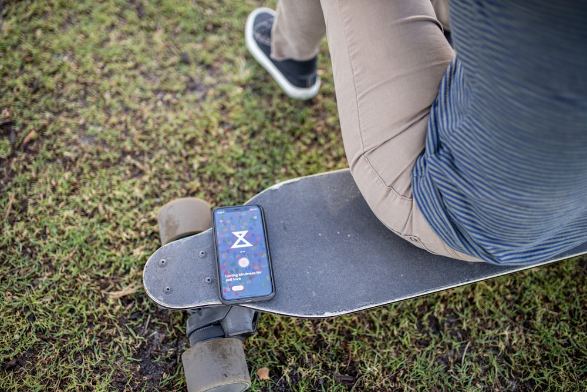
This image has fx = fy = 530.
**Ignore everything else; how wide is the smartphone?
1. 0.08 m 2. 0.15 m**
1

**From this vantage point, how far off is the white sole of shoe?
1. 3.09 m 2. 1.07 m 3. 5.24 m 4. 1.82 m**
2

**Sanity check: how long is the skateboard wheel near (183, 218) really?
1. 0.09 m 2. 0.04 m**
1

